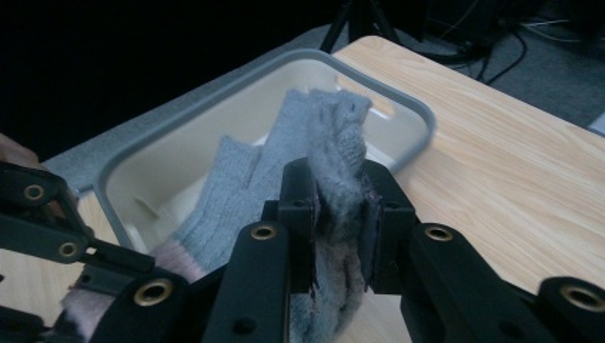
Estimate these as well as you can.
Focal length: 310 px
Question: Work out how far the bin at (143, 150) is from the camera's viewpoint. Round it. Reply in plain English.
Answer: The range from the camera to the bin at (143, 150) is 30cm.

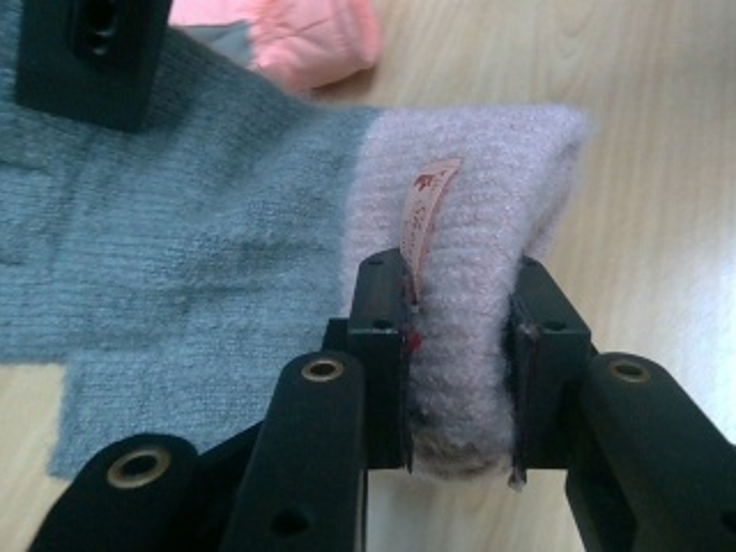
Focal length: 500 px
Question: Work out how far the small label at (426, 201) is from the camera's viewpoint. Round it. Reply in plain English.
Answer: The range from the camera to the small label at (426, 201) is 10cm.

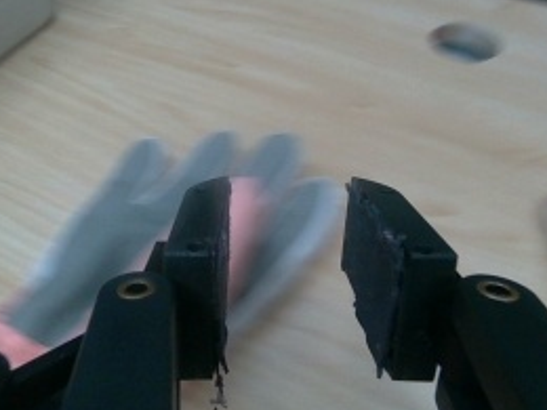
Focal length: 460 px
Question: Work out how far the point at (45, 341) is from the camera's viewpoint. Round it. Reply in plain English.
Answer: The range from the camera to the point at (45, 341) is 17cm.

